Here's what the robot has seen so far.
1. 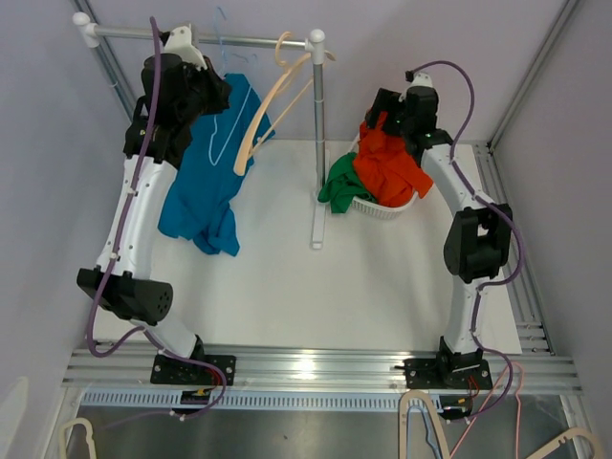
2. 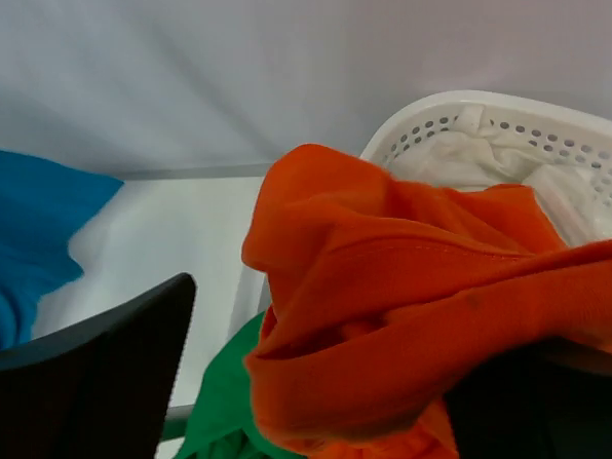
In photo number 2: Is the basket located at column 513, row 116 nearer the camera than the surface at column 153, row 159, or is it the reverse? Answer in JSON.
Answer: {"value": "basket located at column 513, row 116"}
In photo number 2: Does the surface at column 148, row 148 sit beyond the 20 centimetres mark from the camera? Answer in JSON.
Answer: {"value": true}
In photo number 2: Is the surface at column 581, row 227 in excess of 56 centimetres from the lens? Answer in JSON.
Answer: {"value": false}
